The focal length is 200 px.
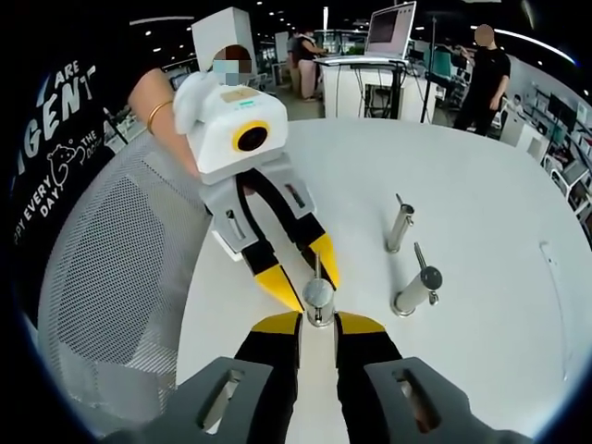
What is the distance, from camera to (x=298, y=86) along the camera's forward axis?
3103 mm

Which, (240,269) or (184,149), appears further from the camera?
(240,269)

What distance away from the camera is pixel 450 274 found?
6.86 inches

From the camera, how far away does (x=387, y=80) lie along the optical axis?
1.34m

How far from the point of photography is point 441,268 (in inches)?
7.11

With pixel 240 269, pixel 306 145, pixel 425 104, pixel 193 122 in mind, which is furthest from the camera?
pixel 425 104

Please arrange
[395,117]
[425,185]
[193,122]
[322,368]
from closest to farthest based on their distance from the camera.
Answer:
[193,122], [322,368], [425,185], [395,117]

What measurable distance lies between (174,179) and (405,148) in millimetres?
424

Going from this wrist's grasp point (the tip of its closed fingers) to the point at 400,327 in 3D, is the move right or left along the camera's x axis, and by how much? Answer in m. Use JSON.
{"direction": "right", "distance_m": 0.081}

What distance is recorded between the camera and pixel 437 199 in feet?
0.81

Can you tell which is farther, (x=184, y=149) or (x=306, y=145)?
(x=306, y=145)

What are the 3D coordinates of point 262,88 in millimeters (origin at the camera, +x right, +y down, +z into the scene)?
(-1025, -3104, 3502)

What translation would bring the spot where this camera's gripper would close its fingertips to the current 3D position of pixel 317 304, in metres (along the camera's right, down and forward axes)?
(0.002, -0.015, -0.015)

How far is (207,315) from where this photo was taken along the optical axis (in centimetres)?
17.3

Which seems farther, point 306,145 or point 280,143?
point 306,145

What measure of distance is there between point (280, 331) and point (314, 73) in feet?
12.41

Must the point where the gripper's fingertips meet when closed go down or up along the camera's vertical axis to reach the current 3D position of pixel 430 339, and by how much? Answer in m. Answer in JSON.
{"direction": "down", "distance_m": 0.045}

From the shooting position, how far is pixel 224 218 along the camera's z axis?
143mm

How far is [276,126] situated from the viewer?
0.393 feet

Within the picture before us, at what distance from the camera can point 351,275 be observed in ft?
0.63

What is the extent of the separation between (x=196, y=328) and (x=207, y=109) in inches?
7.93

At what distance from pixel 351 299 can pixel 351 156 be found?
250 mm

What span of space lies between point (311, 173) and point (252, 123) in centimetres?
20.4

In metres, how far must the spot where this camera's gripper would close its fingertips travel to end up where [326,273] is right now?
0.04

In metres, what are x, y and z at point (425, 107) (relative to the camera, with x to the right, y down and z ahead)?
(1.103, -1.115, 1.336)

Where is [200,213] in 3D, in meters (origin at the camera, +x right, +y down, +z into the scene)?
(-0.170, -0.022, 0.276)

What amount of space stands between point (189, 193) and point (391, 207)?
0.974 ft
